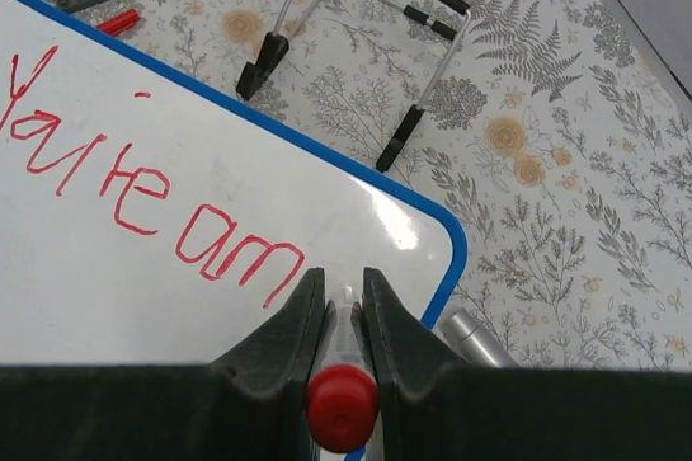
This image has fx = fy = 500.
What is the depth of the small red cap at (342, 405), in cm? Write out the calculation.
Real span: about 1.2 cm
Endpoints: (342, 365), (342, 452)
Span in the image = 452 - 365 = 87 px
Depth = focal length * real span / span in the image = 500 * 1.2 / 87 = 6.9 cm
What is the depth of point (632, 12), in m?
0.54
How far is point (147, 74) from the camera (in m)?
0.23
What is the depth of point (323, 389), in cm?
7.0
